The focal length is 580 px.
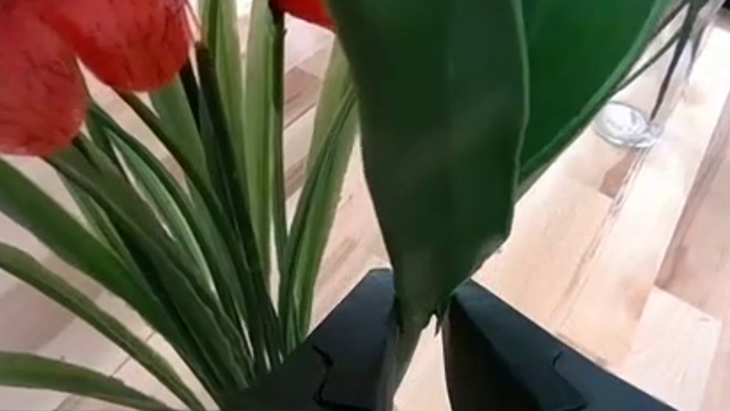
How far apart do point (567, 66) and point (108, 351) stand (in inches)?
11.04

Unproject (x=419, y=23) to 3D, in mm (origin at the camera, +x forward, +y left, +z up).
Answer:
(62, -6, 20)

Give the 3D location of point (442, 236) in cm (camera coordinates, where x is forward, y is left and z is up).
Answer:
(8.3, -1.1, -0.4)

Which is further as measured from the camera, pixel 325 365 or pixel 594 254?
pixel 594 254

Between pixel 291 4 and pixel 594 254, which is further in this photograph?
pixel 594 254

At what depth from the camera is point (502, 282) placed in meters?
0.345

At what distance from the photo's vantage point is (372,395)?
6.4 cm

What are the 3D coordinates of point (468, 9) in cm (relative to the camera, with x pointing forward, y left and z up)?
(6.2, -1.1, 2.1)

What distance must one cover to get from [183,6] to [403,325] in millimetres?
61

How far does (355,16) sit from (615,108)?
1.524 feet

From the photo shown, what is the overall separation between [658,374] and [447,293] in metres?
0.278

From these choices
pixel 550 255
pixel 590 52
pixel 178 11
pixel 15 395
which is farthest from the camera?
pixel 550 255

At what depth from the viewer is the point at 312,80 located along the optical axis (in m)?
0.456

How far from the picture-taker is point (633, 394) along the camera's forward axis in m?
0.063

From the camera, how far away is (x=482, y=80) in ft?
0.221

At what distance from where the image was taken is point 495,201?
0.079 m

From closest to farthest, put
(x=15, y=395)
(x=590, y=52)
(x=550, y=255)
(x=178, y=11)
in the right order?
(x=178, y=11)
(x=590, y=52)
(x=15, y=395)
(x=550, y=255)

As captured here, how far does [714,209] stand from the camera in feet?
1.324

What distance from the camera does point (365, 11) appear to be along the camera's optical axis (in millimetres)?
61

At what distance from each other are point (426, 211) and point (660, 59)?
41.4cm

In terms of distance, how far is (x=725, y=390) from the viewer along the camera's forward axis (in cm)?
31.0

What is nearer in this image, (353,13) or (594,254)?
(353,13)

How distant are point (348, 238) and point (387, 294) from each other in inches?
10.35
